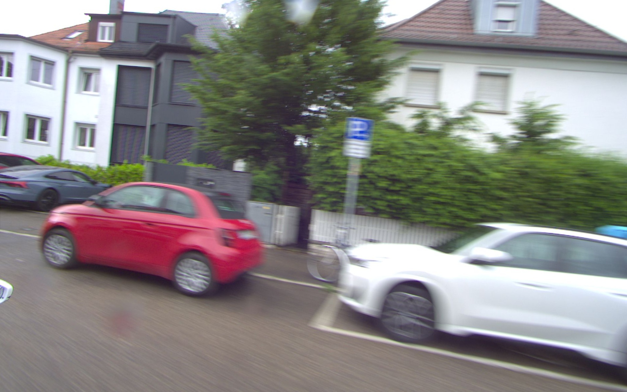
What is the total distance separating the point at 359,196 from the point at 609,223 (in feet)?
18.3

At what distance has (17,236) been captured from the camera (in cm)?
707

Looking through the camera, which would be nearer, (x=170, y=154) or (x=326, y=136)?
(x=326, y=136)

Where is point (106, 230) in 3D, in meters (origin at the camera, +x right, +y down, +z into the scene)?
(-3.11, 0.37, 4.81)

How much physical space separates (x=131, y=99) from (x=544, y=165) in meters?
19.4

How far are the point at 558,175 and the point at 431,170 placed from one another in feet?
8.93

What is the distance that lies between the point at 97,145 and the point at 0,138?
500cm

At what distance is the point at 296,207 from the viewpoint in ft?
36.4

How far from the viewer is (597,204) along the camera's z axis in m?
7.12

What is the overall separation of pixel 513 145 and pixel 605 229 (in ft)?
9.37

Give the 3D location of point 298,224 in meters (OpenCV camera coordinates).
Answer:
(-0.54, 0.61, 10.43)

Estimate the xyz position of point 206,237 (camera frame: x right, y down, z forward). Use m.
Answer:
(-1.54, 0.44, 4.56)

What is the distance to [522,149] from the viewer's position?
8.54m

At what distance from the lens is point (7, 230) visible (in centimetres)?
743

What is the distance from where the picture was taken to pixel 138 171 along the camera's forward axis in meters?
14.5

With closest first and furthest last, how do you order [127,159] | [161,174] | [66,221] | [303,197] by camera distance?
[66,221] < [161,174] < [303,197] < [127,159]

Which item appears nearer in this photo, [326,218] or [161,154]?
[326,218]

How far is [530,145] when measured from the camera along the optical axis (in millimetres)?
8361

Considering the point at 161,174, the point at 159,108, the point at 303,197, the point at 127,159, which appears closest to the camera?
the point at 161,174

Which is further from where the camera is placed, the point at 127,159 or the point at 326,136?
the point at 127,159

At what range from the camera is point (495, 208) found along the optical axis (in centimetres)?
746

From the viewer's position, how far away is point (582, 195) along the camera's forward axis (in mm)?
7337

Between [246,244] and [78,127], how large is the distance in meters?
19.3
